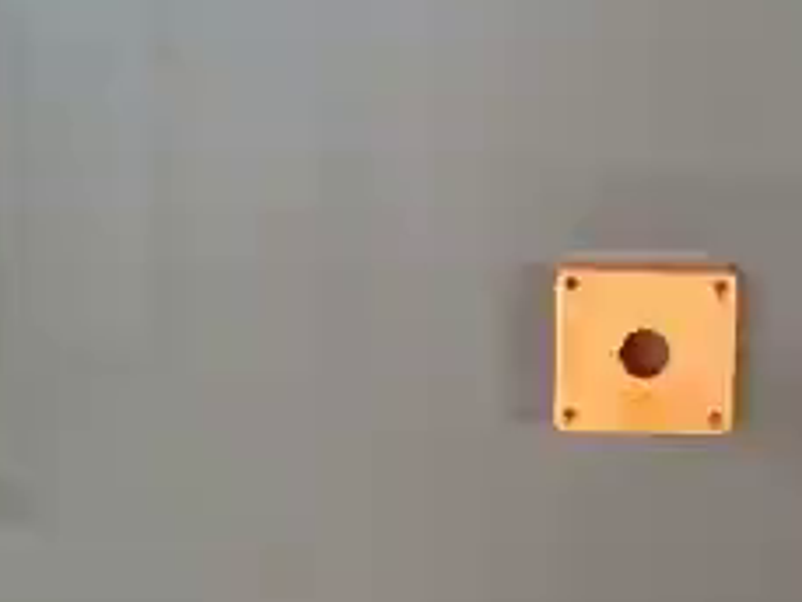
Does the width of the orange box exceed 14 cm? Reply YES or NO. NO
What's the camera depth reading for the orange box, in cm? 59.0 cm
